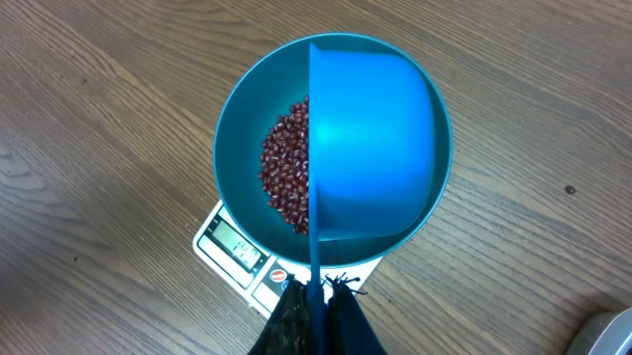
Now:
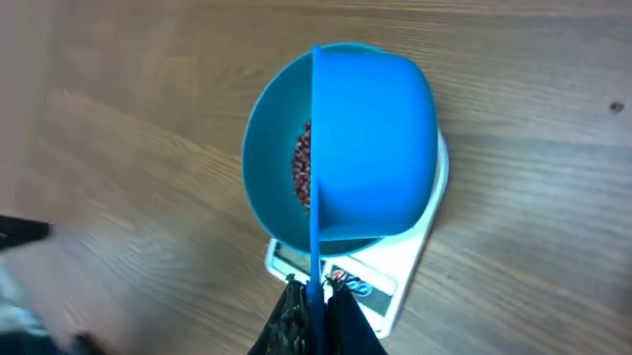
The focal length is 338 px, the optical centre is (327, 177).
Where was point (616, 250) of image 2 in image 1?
[537, 310]
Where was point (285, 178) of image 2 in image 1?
[254, 157]
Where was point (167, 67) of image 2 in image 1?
out of view
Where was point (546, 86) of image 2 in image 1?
[522, 151]
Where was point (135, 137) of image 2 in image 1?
[39, 32]
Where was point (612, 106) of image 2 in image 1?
[567, 188]
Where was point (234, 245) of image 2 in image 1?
[151, 208]
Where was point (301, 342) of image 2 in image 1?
on the gripper
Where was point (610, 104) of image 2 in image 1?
[566, 186]
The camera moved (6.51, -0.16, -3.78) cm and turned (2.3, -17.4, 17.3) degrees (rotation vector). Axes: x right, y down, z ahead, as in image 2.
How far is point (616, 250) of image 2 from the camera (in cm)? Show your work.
Same point in image 1: (537, 310)
Lens distortion: small
Without the rotation = (537, 310) rotated by (-2.3, 17.4, -17.3) degrees = (773, 261)
Shift in x = 773 - 616 = 157 px
Pixels from centre = 773 - 327 = 446 px
Depth = (focal length × move right - pixels from centre × move ahead) / shift = (338 × 6.51 - 446 × (-3.78)) / 157 = (2200.38 - (-1685.88)) / 157 = 3886.26 / 157 = 24.8 cm
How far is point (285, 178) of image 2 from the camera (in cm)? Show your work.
Same point in image 1: (254, 157)
Lens distortion: small
Without the rotation = (254, 157) rotated by (-2.3, 17.4, -17.3) degrees = (356, 178)
Shift in x = 356 - 285 = 71 px
Pixels from centre = 356 - 327 = 29 px
Depth = (focal length × move right - pixels from centre × move ahead) / shift = (338 × 6.51 - 29 × (-3.78)) / 71 = (2200.38 - (-109.62)) / 71 = 2310 / 71 = 32.5 cm
